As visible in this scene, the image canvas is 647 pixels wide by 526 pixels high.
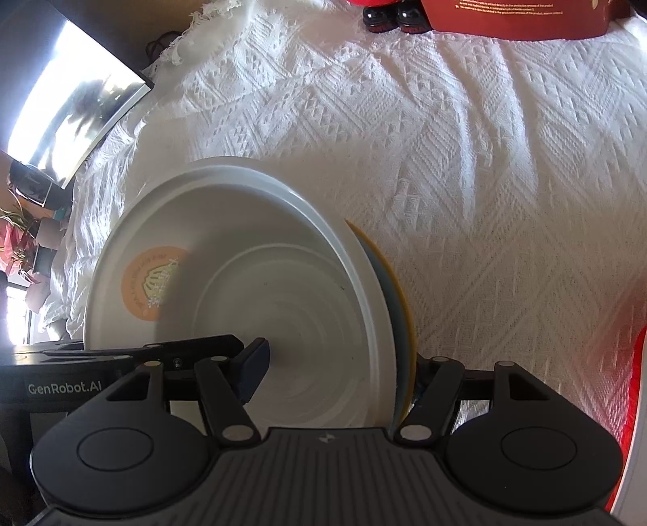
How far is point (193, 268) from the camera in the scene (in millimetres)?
133

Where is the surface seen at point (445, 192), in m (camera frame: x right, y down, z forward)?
(0.075, -0.052, 0.179)

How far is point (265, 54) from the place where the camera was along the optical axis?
0.29 m

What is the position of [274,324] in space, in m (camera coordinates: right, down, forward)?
(-0.024, 0.023, 0.135)

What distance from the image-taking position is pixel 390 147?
0.21 meters

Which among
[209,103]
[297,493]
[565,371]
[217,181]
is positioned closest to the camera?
[297,493]

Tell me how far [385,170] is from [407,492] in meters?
0.20

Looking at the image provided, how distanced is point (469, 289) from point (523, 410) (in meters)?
0.11

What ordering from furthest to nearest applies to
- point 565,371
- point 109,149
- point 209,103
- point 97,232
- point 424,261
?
point 97,232 → point 109,149 → point 209,103 → point 424,261 → point 565,371

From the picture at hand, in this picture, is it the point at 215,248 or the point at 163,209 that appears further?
the point at 215,248

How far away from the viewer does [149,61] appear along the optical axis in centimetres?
38.9

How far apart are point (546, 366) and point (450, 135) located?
161mm

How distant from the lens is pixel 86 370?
84 millimetres

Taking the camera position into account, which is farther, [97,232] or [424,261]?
[97,232]

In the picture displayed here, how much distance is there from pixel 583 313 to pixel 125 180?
532 millimetres

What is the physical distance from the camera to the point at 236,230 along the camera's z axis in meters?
0.12

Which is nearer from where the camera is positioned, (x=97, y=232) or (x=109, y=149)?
(x=109, y=149)

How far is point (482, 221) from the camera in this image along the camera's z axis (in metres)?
0.16

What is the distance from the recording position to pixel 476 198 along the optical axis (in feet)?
0.55

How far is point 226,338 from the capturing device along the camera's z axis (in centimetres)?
12.5

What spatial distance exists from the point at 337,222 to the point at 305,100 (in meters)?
0.24

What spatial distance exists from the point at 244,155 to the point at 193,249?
199 millimetres

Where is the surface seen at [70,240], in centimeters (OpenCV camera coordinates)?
(-72.0, -9.3, 61.6)
